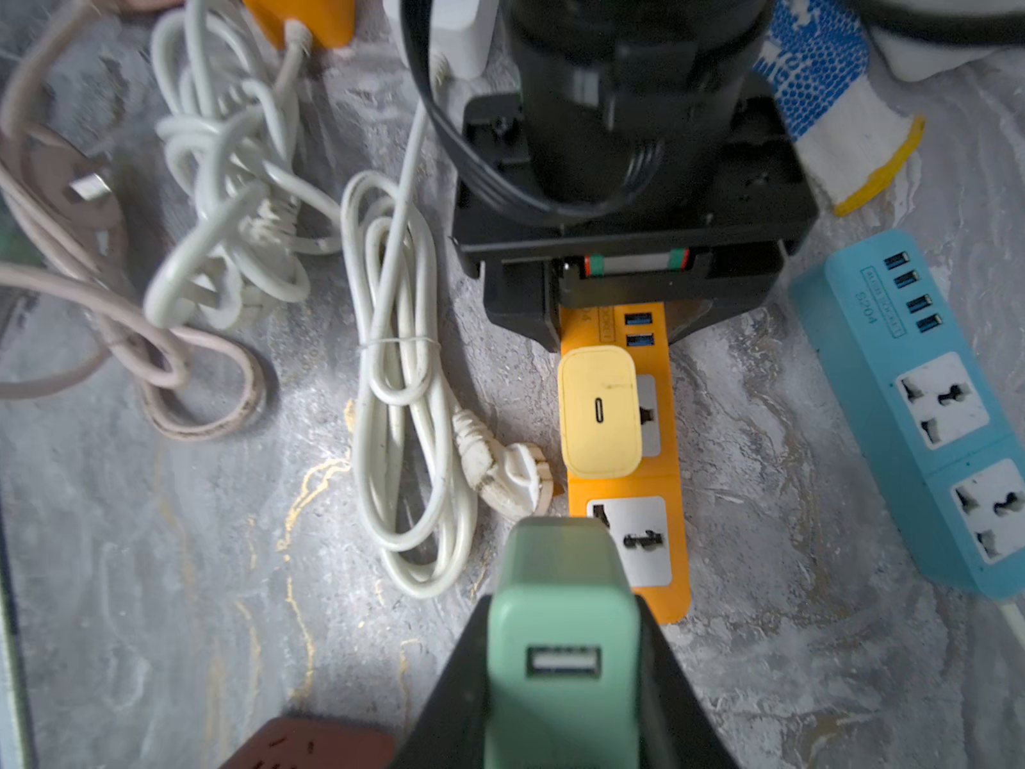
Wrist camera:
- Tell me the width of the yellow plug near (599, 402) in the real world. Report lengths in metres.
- 0.027 m
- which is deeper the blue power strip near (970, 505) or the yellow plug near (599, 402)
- the blue power strip
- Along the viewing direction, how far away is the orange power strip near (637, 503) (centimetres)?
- 18.1 cm
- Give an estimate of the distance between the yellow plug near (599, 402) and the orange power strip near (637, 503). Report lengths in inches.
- 2.3 in
